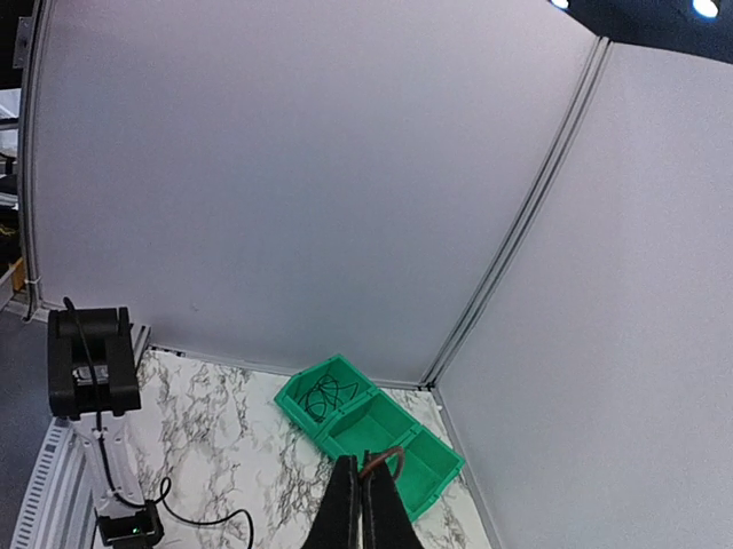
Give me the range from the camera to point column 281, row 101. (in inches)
25.0 in.
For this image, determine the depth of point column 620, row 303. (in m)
0.554 m.
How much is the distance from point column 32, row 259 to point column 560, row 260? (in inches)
43.8 in.
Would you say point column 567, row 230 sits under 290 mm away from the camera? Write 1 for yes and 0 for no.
0
